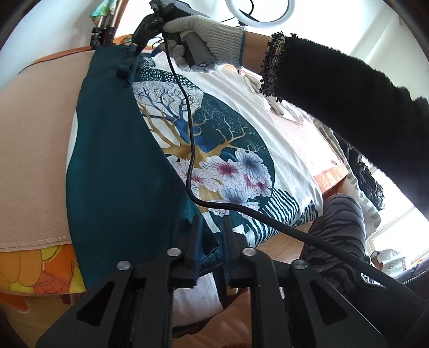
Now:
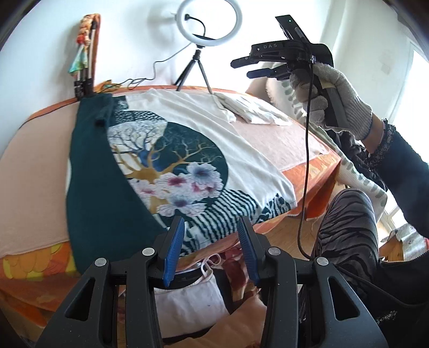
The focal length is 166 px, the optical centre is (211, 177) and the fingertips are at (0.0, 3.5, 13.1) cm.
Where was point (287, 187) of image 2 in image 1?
[318, 194]
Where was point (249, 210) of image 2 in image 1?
[292, 214]
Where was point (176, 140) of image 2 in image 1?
[217, 116]
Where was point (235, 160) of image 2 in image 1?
[277, 155]
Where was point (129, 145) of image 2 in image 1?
[161, 109]
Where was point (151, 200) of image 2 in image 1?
[200, 191]
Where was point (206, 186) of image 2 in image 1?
[257, 181]
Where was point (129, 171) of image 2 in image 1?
[165, 144]
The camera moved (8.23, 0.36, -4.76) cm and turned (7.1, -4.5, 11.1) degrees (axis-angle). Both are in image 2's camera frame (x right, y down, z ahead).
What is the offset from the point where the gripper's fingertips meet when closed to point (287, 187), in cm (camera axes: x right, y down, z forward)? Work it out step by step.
Match in image 1: (318, 194)
Lens distortion: too large to triangulate
Depth by eye ≈ 28.8 cm
Right of the camera ≈ 14.4 cm
Down from the camera ≈ 1.8 cm
Offset = (right, down, depth) − fingertips = (14.4, 1.8, 28.8) − (0.0, 3.5, 13.1) = (14.4, -1.7, 15.7) cm
Between the fingers? no
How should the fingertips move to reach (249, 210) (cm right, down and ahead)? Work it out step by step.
Match in image 1: (292, 214)
Lens distortion: too large to triangulate
Depth by eye ≈ 23.4 cm
Right of the camera ≈ 5.6 cm
Down from the camera ≈ 4.8 cm
Offset = (right, down, depth) − fingertips = (5.6, 4.8, 23.4) − (0.0, 3.5, 13.1) = (5.6, 1.3, 10.3) cm
Between the fingers? no
